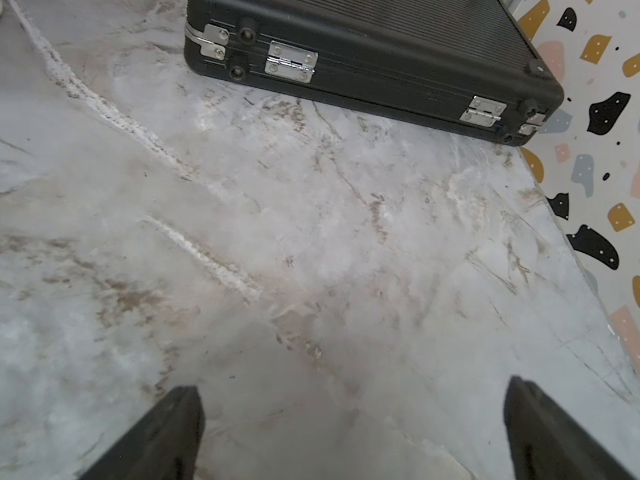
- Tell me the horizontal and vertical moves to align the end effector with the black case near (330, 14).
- Left by 0.019 metres, up by 0.068 metres.
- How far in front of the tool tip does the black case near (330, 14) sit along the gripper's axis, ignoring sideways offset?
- Around 0.215 metres.
